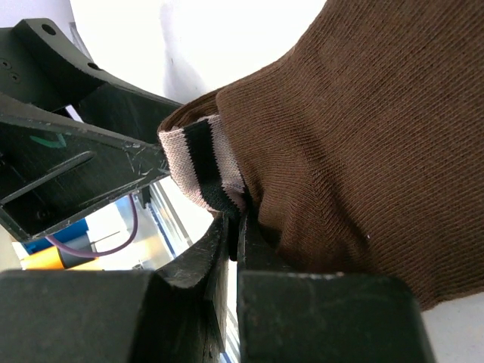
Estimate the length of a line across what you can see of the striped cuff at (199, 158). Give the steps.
Actual size ≈ 4.0 cm
Opposite edges: (188, 124), (218, 210)
Apparent size = √((218 - 188)² + (210 - 124)²) = 91 px
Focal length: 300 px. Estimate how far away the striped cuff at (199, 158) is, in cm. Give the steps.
Depth = focal length · actual size / apparent size = 300 · 4.0 / 91 = 13.2 cm
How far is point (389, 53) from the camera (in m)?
0.07
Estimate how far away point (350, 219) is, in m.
0.09
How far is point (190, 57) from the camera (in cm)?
17.3
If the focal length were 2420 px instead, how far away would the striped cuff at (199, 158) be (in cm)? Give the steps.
Depth = focal length · actual size / apparent size = 2420 · 4.0 / 91 = 106.4 cm
